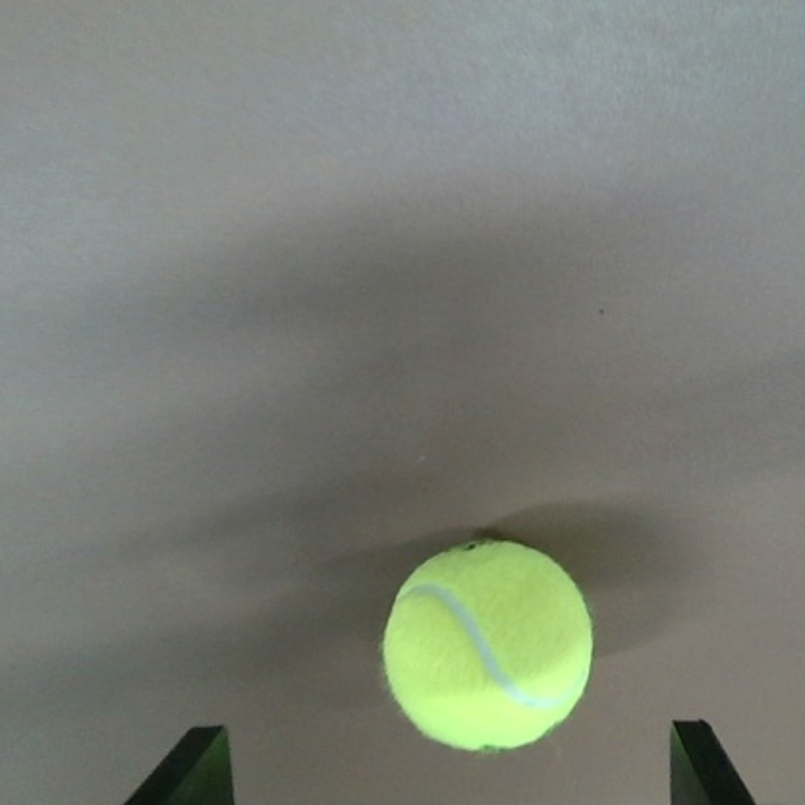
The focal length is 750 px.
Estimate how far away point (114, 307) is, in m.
0.237
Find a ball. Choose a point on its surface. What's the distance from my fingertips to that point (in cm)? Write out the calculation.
Where the fingertips would meet: pixel (451, 738), depth ≈ 16.4 cm
Ball: pixel (485, 647), depth ≈ 22.1 cm
Ahead = object depth - fingertip depth = 22.1 - 16.4 = 5.7 cm
Right of the fingertips ≈ 0.6 cm
Down from the fingertips ≈ -0.6 cm
Distance = √(ahead² + right² + down²) = √(5.7² + 0.6² + (-0.6)²) = 5.8 cm
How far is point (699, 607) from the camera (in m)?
0.277
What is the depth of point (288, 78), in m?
0.208
